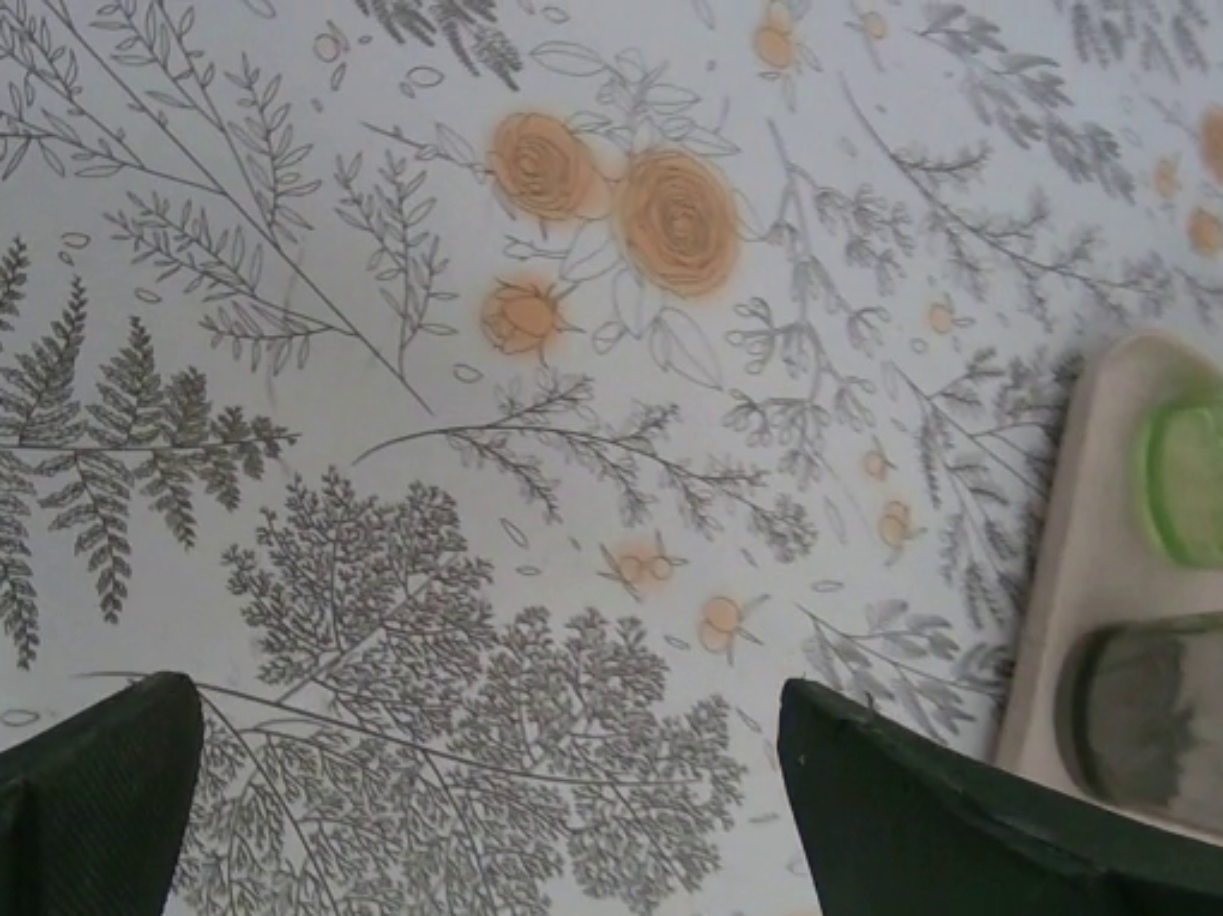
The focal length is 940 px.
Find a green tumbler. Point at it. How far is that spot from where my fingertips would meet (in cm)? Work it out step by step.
Where the fingertips would meet: pixel (485, 696), depth: about 14.9 cm
Green tumbler: pixel (1212, 468), depth: about 29.9 cm
Forward = object depth - fingertip depth = 29.9 - 14.9 = 15.0 cm
Right of the fingertips: about 23.5 cm
Down from the fingertips: about -5.4 cm
Straight-line distance = sqrt(forward^2 + right^2 + down^2) = sqrt(15.0^2 + 23.5^2 + (-5.4)^2) = 28.4 cm
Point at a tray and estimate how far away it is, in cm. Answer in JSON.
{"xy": [1085, 514], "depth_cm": 30.2}
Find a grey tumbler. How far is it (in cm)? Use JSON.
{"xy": [1159, 706], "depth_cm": 26.3}
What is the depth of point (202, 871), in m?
0.192
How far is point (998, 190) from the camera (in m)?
0.298
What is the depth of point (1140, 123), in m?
0.329
